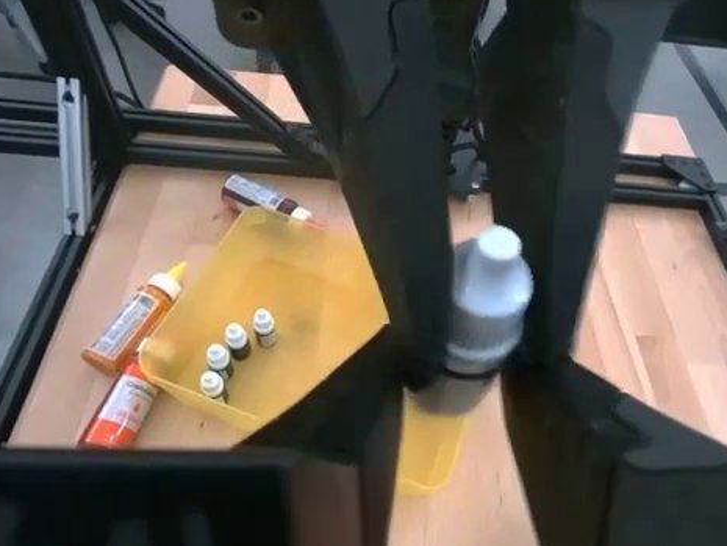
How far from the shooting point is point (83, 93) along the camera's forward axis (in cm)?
52.3

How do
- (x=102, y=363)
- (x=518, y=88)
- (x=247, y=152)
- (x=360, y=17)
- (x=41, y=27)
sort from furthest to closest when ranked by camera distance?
(x=247, y=152) > (x=41, y=27) > (x=102, y=363) > (x=518, y=88) > (x=360, y=17)

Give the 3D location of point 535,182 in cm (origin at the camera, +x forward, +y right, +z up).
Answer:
(8.5, 2.9, 1.6)

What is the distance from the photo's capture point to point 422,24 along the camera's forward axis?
73 millimetres

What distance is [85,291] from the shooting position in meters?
0.509

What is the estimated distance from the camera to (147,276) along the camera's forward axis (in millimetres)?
520

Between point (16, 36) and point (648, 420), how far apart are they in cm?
265.2

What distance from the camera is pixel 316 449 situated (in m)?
0.059

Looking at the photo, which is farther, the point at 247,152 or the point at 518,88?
the point at 247,152

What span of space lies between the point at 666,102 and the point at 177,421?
2.591m

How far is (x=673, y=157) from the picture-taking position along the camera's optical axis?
2.150 ft

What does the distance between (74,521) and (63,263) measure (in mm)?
559

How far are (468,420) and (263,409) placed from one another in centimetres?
18.1

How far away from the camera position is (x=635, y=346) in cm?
50.8

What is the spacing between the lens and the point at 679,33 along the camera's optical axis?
12.9 centimetres

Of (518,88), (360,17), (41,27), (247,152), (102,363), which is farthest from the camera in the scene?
(247,152)

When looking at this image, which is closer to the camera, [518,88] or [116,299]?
[518,88]

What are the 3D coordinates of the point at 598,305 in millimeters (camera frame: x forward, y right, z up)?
(533, 256, -36)

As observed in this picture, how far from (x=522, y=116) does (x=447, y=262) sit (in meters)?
0.033

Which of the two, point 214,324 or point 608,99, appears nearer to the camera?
point 608,99

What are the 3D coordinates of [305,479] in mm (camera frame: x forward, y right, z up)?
(38, -4, -15)

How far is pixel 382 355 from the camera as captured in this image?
0.089 m

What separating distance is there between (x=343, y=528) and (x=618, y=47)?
3.14 inches
